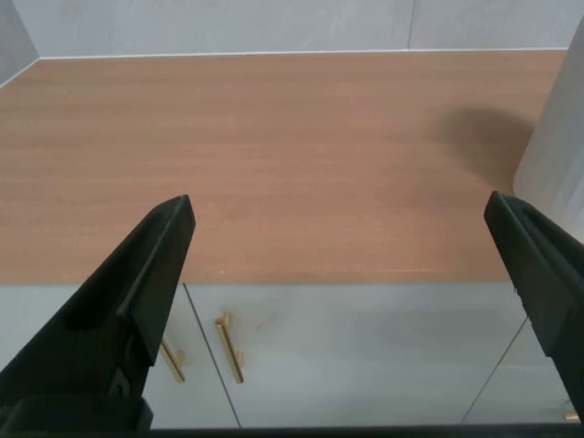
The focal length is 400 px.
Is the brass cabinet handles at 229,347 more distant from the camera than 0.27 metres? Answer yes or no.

Yes

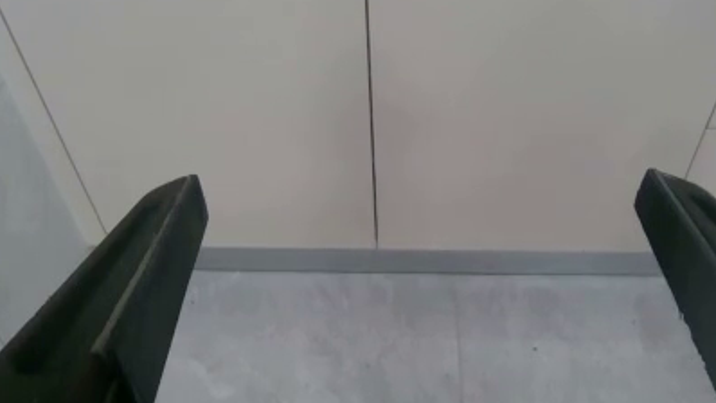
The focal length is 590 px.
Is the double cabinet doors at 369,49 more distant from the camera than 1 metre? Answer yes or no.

No

